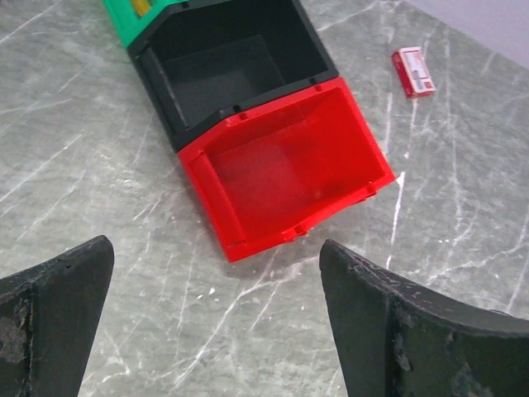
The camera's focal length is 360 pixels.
> Which half of the picture (right or left) would you mask so that the part of the green plastic bin seen at (131, 21) stays visible?
right
> Of two statements, 'the green plastic bin seen at (131, 21) is left of the centre' and 'the green plastic bin seen at (131, 21) is right of the centre', which is true, the second or the first?
the first
